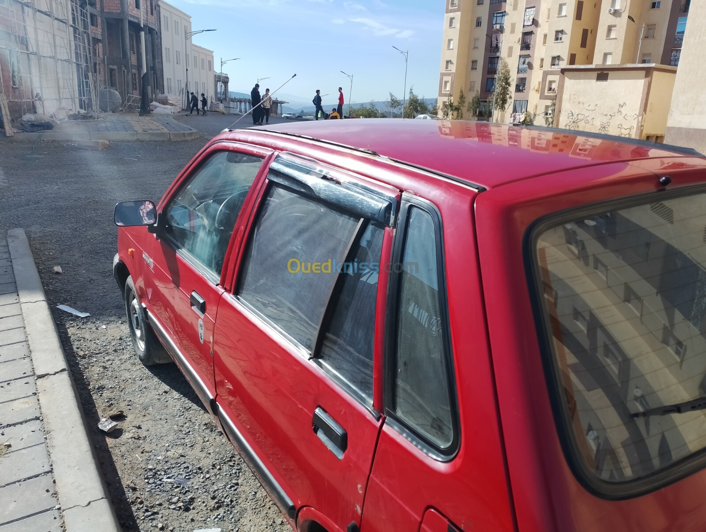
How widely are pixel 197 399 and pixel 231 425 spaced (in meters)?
1.33

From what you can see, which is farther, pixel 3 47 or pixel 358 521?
pixel 3 47

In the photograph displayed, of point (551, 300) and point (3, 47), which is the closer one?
point (551, 300)

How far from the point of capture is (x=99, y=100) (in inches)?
1156

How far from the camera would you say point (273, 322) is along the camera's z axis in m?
2.04

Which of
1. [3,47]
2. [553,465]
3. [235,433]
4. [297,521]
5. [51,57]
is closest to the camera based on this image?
[553,465]

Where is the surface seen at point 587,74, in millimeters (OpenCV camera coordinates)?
(9429, -7676, 21703)

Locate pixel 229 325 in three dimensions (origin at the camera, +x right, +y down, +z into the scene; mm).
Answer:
(-517, 249, 2268)

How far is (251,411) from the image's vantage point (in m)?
2.15

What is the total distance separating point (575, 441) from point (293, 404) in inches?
38.3

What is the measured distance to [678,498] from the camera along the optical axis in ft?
3.87

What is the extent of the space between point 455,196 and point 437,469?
0.66 meters

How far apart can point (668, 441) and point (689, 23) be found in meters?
15.4

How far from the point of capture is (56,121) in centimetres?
2111

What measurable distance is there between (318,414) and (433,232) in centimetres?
69

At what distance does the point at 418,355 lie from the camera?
4.58 feet

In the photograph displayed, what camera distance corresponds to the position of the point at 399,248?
1.48 m

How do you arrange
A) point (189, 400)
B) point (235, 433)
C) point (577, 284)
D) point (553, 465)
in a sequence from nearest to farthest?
1. point (553, 465)
2. point (577, 284)
3. point (235, 433)
4. point (189, 400)

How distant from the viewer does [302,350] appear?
1.85 meters

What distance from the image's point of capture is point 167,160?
14289mm

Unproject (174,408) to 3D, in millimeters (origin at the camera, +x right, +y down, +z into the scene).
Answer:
(-1146, 909, 3465)

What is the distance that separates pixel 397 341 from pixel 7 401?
289 cm

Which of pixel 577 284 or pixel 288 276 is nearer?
pixel 577 284
